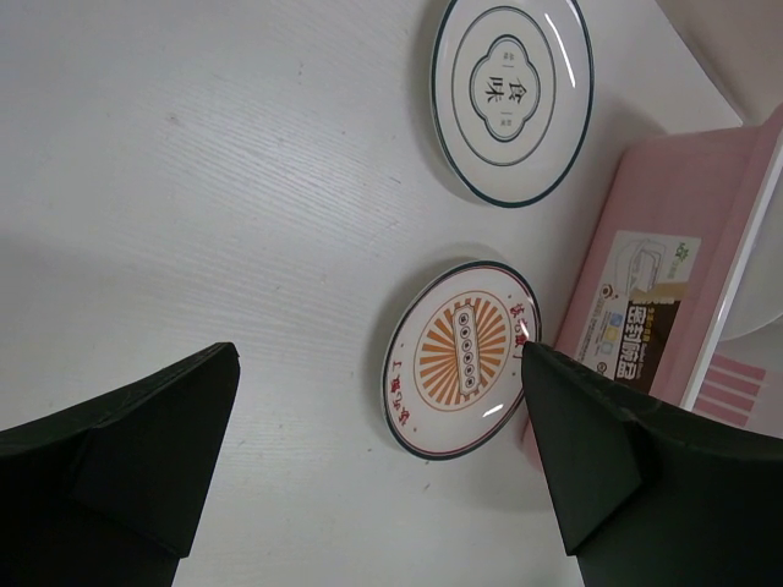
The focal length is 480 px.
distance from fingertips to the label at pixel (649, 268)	36.5 cm
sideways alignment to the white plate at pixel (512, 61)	9.9 cm right
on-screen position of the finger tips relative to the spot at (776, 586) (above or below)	above
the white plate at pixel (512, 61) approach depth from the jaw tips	30.0 cm
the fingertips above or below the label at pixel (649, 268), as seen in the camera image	below
